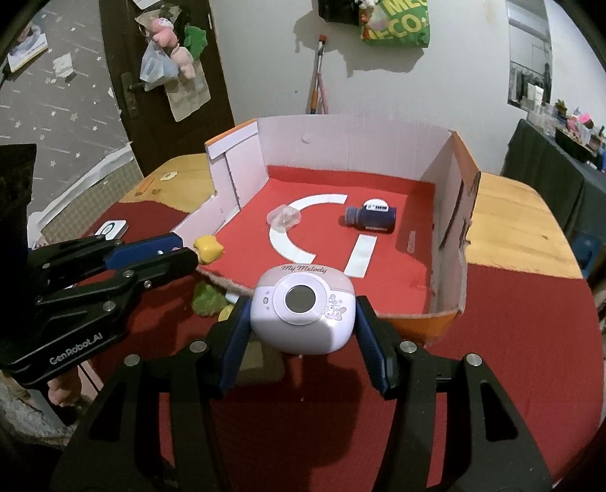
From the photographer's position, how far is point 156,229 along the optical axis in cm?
33.0

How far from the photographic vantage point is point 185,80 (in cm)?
96.1

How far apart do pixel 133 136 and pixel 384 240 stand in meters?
1.224

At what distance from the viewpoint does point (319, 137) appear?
29.9cm

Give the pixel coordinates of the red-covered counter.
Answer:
[510,340]

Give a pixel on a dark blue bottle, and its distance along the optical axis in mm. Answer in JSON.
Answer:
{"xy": [373, 220], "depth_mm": 246}

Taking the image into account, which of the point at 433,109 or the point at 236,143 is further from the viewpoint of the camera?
the point at 433,109

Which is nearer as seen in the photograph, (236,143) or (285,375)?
(285,375)

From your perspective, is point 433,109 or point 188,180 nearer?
point 188,180

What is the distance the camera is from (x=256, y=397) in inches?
5.81

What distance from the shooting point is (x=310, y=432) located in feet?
0.408

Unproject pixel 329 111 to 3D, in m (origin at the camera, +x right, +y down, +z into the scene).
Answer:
(0.164, -0.752, 1.201)

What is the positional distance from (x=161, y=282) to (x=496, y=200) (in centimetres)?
44.9

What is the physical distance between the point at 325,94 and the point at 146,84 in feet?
3.228

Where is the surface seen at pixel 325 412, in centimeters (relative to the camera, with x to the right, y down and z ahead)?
(1.7, 12.3, 13.5)

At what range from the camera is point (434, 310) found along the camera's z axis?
0.163 meters

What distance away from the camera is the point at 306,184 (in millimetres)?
349

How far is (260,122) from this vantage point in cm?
31.2

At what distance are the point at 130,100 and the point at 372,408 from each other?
1.373 m
